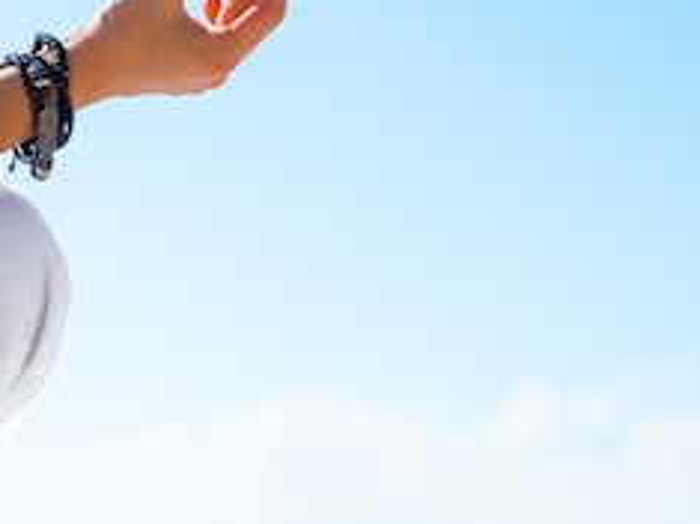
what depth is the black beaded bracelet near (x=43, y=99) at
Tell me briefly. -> The distance from the camera to the black beaded bracelet near (x=43, y=99) is 179 cm.
